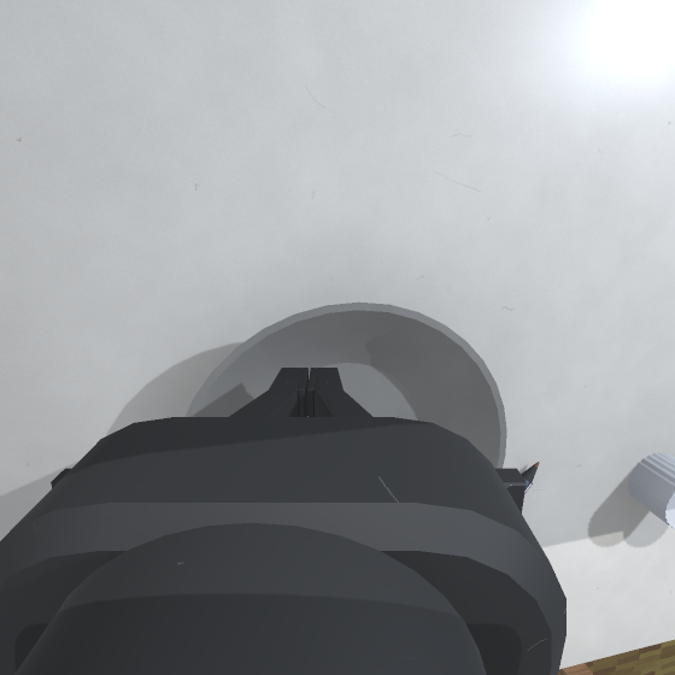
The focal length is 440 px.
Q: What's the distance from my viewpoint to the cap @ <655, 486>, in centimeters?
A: roughly 23.2 cm
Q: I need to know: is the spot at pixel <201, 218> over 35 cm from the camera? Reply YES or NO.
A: NO
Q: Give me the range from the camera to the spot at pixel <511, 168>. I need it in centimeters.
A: roughly 18.4 cm
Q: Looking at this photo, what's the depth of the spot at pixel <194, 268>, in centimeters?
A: roughly 17.1 cm
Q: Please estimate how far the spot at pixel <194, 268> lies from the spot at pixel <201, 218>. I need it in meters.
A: roughly 0.019 m
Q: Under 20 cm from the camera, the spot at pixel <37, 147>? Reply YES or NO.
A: YES
